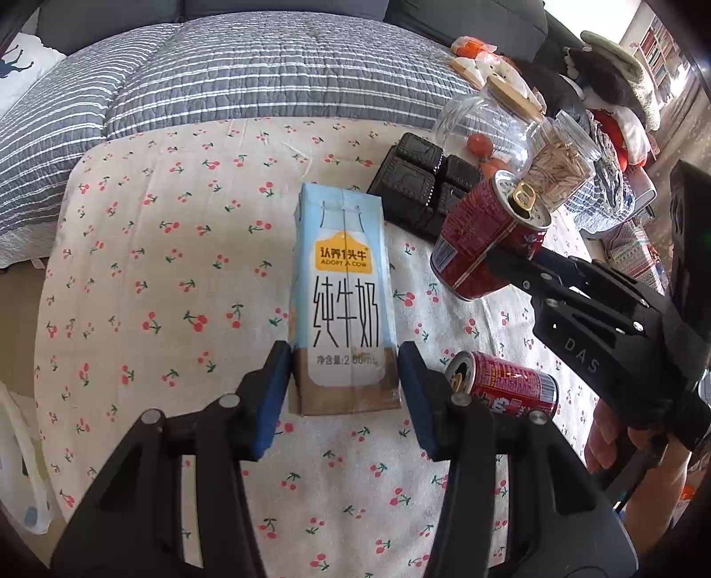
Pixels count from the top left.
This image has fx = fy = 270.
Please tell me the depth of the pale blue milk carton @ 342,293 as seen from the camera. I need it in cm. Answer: Roughly 11.8 centimetres.
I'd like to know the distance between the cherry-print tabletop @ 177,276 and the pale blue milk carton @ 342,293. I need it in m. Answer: My estimate is 0.135 metres.
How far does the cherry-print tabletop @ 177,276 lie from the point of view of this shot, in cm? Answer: Maybe 17.5 centimetres.
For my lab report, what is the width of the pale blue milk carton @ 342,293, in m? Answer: Something like 0.045 metres.
